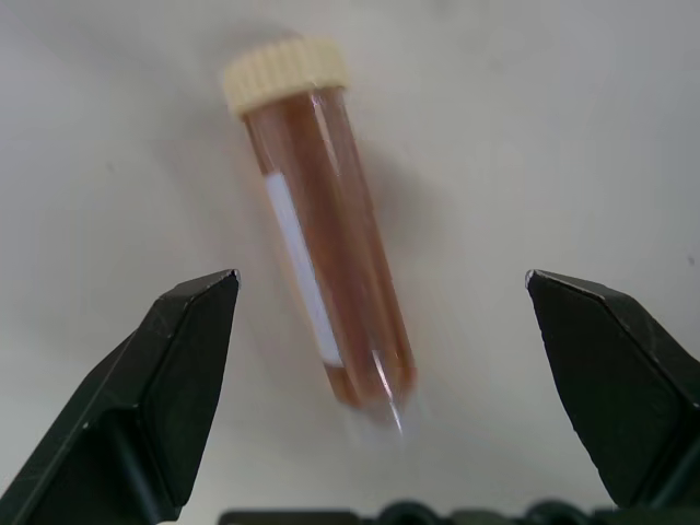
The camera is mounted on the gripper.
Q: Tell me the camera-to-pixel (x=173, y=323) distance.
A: 7.0 centimetres
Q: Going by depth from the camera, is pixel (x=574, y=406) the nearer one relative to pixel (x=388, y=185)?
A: yes
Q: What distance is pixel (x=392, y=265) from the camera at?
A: 14.7 centimetres
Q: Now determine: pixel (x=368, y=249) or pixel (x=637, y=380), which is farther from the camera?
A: pixel (x=368, y=249)
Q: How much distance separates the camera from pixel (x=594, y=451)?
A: 7.8 centimetres
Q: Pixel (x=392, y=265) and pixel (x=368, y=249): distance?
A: 2.3 centimetres
